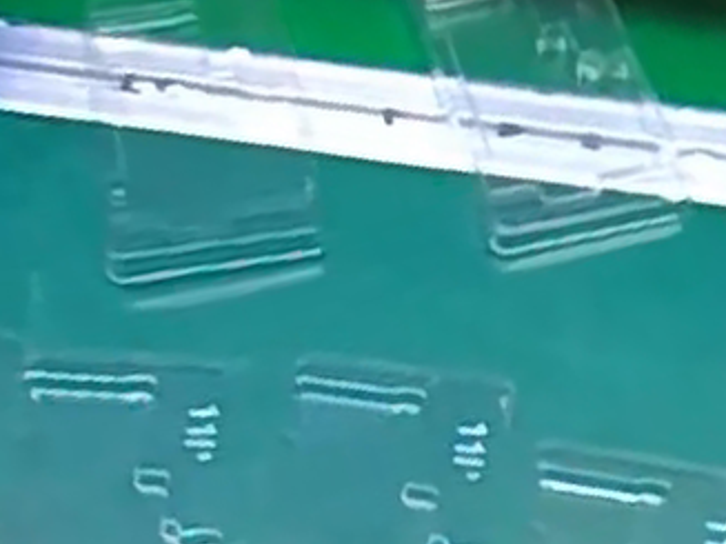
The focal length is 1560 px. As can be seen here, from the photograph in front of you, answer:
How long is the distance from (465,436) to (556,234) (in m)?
0.082

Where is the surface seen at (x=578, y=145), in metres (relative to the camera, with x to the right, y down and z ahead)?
(0.077, -0.046, 0.556)

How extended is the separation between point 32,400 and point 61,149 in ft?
0.331

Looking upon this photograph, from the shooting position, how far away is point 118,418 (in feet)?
1.629

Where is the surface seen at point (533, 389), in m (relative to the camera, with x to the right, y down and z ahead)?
(0.055, 0.038, 0.495)

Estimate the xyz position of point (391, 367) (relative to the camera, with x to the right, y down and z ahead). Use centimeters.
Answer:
(0.9, 3.1, 50.4)

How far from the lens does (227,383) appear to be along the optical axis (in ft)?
1.645

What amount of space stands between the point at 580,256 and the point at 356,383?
0.290 ft

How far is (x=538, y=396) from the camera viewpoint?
493mm

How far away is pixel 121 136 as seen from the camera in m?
0.566

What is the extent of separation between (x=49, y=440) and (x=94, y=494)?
0.077 feet

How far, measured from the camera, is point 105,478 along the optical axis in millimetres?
486

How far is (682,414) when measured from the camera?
0.488 meters

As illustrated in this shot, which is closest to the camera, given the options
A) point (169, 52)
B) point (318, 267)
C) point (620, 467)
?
point (620, 467)

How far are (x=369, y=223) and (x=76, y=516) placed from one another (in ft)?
0.453

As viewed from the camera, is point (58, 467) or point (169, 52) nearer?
point (58, 467)

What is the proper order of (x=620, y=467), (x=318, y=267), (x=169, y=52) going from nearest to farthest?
(x=620, y=467) → (x=318, y=267) → (x=169, y=52)

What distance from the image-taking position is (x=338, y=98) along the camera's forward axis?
572 millimetres

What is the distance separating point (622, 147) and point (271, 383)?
15.3 centimetres

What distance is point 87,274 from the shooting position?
526mm

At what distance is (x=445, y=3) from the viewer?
1.912ft

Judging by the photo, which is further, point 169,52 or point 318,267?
point 169,52

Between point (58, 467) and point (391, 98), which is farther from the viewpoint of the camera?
point (391, 98)
